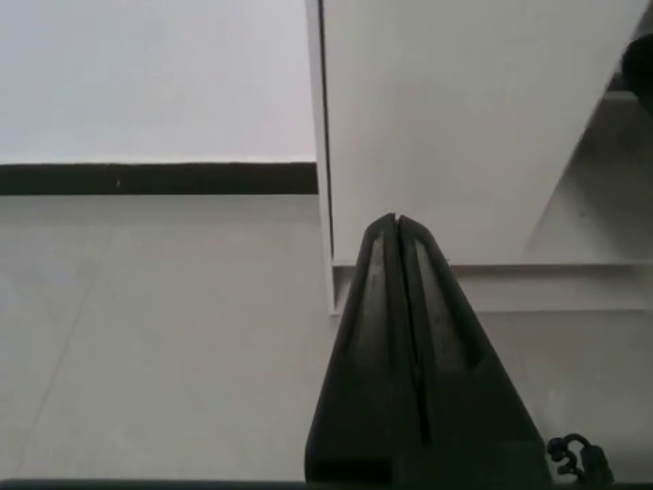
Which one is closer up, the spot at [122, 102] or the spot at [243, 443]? spot at [243, 443]
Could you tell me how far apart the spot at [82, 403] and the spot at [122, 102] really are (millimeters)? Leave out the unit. 395
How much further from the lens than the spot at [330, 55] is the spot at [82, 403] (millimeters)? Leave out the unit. 227
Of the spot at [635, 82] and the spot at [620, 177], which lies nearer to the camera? spot at [635, 82]
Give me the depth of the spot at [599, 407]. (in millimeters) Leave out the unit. 535
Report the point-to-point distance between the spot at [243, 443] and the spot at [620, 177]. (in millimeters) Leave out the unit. 585
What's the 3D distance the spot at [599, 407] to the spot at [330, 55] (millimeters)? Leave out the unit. 525
